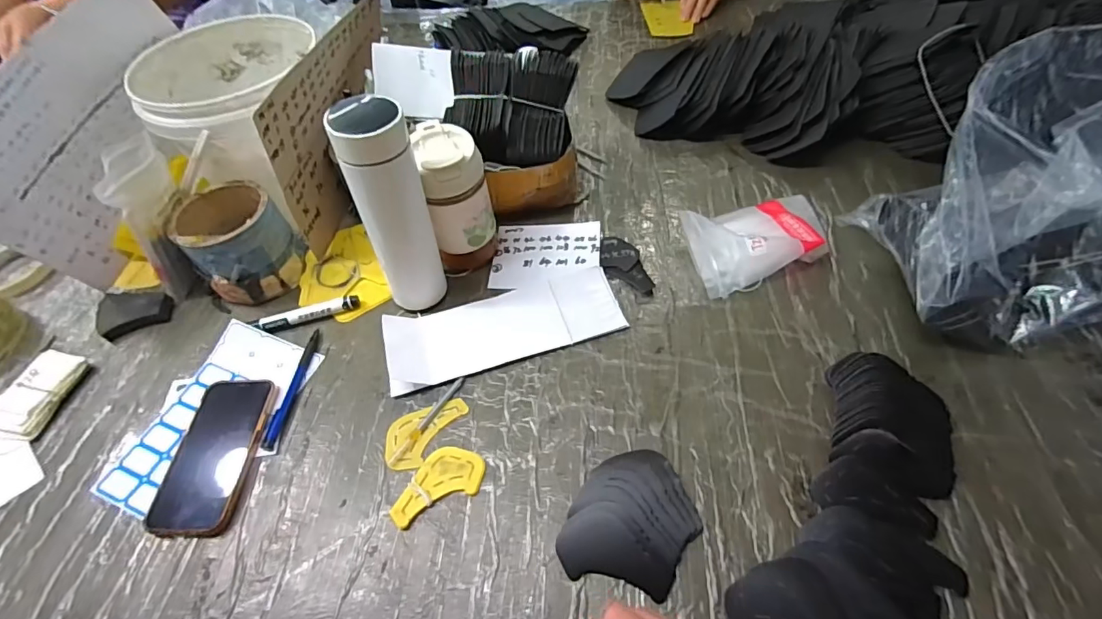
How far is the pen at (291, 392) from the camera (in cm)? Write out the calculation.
Opposite edges: (316, 329), (266, 451)
Physical size across the view ≈ 13.8 cm
Apparent size = √((316 − 266)² + (451 − 329)²) = 132 px
Focal length ≈ 490 px
Distance from the camera = focal length × physical size ÷ apparent size = 490 × 13.8 ÷ 132 = 51.2 cm
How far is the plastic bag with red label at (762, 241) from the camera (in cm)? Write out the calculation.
Opposite edges: (692, 258), (819, 218)
Physical size across the view ≈ 15.8 cm
Apparent size = √((819 − 692)² + (258 − 218)²) = 133 px
Distance from the camera = focal length × physical size ÷ apparent size = 490 × 15.8 ÷ 133 = 58.2 cm
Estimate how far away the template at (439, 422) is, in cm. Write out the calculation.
Opposite edges: (458, 397), (393, 470)
Physical size across the view ≈ 9.4 cm
Apparent size = √((458 − 393)² + (470 − 397)²) = 98 px
Distance from the camera = focal length × physical size ÷ apparent size = 490 × 9.4 ÷ 98 = 47.0 cm
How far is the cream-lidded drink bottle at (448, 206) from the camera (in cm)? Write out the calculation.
Opposite edges: (435, 121), (474, 270)
Physical size across the view ≈ 17.6 cm
Apparent size = √((474 − 435)² + (270 − 121)²) = 154 px
Distance from the camera = focal length × physical size ÷ apparent size = 490 × 17.6 ÷ 154 = 56.0 cm
